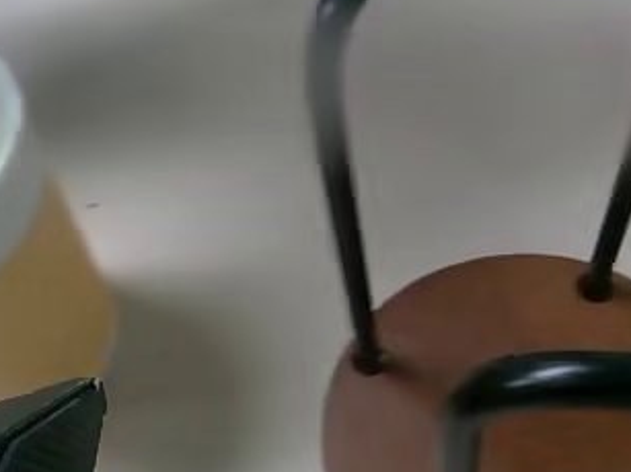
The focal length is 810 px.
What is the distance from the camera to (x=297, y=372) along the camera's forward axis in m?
0.213

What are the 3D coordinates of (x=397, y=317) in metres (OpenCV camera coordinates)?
(0.022, 0.022, 0.215)

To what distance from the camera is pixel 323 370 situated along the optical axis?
0.213 metres

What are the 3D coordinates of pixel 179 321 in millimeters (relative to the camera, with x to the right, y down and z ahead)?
(-38, 24, 227)

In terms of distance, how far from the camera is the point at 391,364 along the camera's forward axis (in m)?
0.208

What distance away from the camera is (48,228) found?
7.22 inches

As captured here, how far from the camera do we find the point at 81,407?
0.297ft

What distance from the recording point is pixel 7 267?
17.3 cm

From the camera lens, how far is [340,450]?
0.196 m

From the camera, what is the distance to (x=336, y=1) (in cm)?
12.0

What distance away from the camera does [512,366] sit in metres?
0.085

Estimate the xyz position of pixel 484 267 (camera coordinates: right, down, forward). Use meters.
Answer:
(0.045, 0.009, 0.220)
